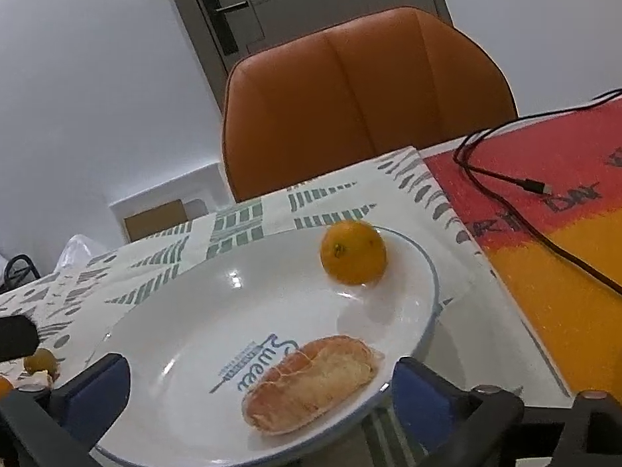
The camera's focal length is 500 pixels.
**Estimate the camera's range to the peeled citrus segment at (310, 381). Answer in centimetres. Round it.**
23 centimetres

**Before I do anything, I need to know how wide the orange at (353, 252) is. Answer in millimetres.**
39 millimetres

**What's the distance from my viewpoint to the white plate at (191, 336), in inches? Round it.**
13 inches

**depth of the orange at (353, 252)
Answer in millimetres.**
281 millimetres

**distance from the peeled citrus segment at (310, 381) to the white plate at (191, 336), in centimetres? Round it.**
12 centimetres

